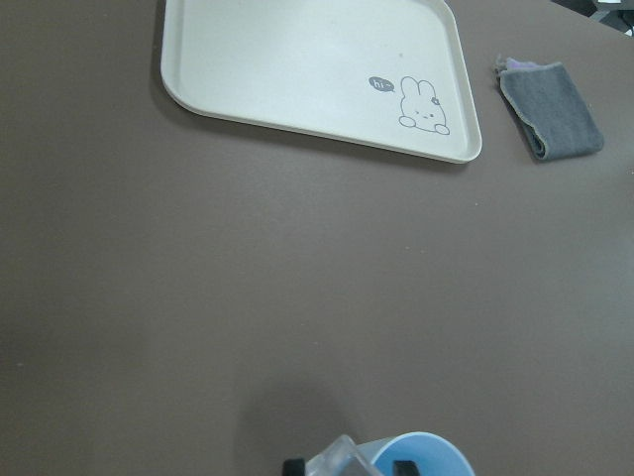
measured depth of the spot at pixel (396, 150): 417 millimeters
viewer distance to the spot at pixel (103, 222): 297 millimeters
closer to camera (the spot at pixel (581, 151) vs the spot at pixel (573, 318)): The spot at pixel (573, 318)
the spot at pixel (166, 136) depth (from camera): 337 millimeters
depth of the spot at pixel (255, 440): 287 millimeters
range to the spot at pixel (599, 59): 652 millimeters
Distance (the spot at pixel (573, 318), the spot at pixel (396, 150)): 234 millimeters
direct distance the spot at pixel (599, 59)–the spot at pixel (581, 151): 213 millimeters
